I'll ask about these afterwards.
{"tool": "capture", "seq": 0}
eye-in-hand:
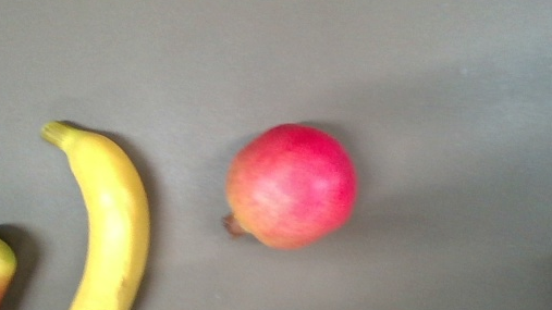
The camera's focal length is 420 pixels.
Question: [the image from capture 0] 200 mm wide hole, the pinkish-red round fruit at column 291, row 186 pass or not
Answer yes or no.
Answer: yes

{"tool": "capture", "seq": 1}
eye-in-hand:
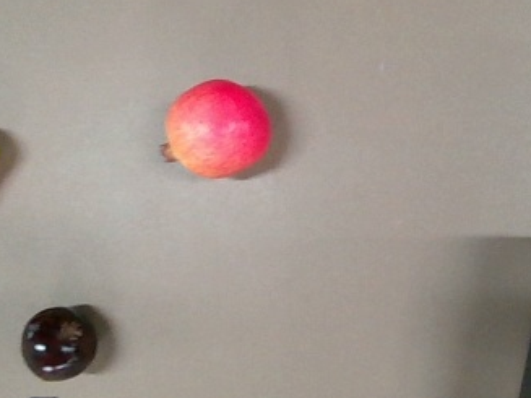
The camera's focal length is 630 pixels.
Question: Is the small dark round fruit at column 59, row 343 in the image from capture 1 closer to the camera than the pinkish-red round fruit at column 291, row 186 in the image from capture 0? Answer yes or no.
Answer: no

